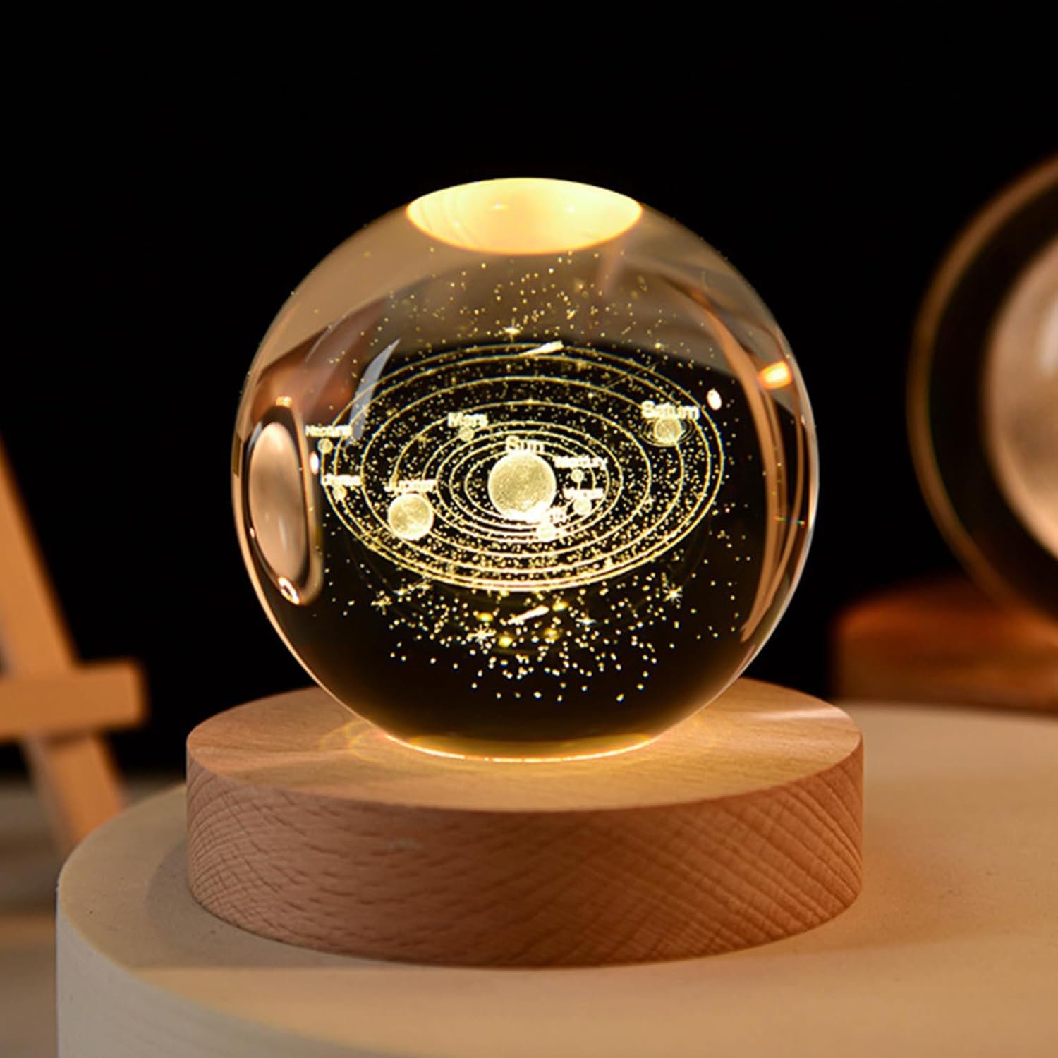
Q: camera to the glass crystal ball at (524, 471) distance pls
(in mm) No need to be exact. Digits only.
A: 259
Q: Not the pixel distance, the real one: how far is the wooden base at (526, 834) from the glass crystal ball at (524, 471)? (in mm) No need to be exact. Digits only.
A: 38
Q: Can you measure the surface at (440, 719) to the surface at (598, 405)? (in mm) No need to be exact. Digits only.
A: 38
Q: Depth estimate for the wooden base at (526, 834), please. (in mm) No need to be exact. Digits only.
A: 249
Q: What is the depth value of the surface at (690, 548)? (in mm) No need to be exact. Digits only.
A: 264
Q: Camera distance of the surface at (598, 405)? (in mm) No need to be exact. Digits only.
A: 258
